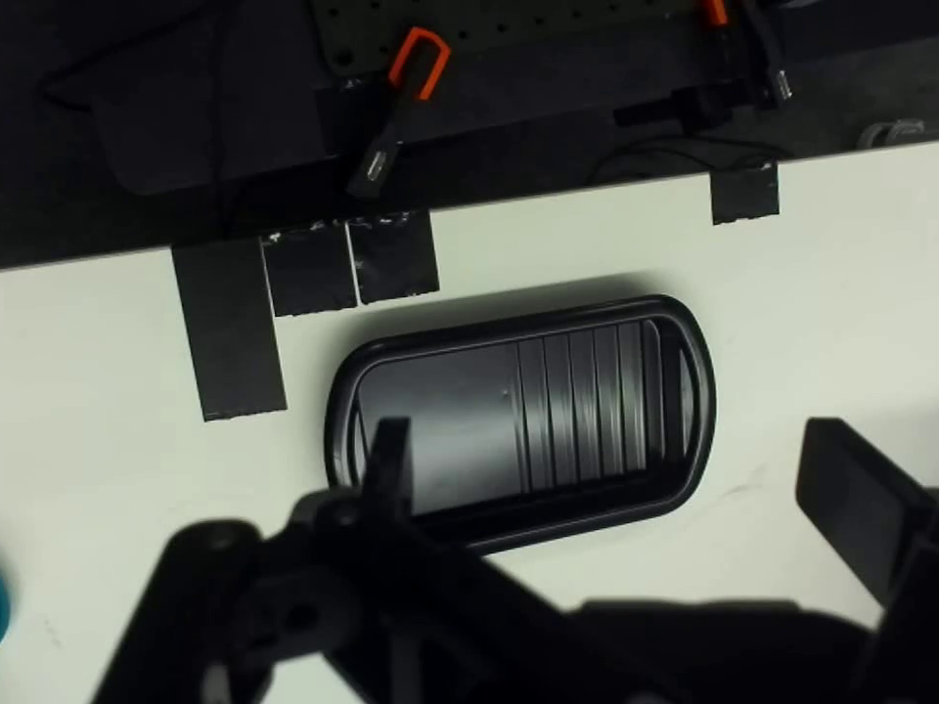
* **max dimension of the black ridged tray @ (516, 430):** 263 millimetres.
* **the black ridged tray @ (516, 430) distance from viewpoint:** 480 millimetres.
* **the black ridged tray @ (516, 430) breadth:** 151 millimetres.
